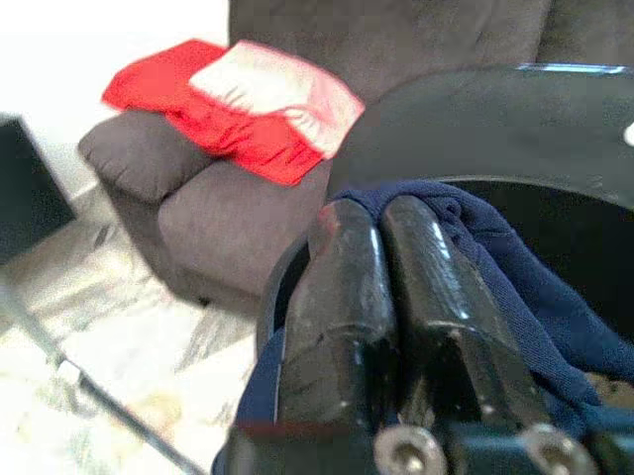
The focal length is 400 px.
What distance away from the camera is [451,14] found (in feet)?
3.024

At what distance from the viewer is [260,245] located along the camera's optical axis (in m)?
0.824

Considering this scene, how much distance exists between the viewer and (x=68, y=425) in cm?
97.6

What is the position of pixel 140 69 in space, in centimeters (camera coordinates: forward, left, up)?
(99.8, 44.7, 41.7)

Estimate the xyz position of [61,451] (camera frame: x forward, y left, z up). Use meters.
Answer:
(0.923, 0.592, -0.496)

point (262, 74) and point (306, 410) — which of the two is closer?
point (306, 410)

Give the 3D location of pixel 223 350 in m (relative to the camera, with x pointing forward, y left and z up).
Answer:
(1.095, 0.260, -0.313)

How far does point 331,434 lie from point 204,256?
0.901 meters

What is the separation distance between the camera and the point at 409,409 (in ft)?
0.222

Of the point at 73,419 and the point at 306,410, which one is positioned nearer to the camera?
the point at 306,410

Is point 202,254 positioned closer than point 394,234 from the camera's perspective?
No

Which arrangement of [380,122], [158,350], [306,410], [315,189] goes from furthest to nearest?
[158,350], [315,189], [380,122], [306,410]

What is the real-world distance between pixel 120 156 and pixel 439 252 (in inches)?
37.78

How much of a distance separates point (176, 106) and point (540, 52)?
83.7cm

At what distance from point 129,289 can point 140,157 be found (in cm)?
61.4

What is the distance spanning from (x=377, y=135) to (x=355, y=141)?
0.030 metres

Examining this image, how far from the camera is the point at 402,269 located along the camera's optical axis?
0.219 feet

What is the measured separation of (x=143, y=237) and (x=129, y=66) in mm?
441

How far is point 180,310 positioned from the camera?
4.052ft

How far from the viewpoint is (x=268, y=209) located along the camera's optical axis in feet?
2.724

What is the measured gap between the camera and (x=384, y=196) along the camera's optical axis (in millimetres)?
89

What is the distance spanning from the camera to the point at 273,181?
874mm

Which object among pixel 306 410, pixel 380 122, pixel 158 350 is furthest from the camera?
pixel 158 350
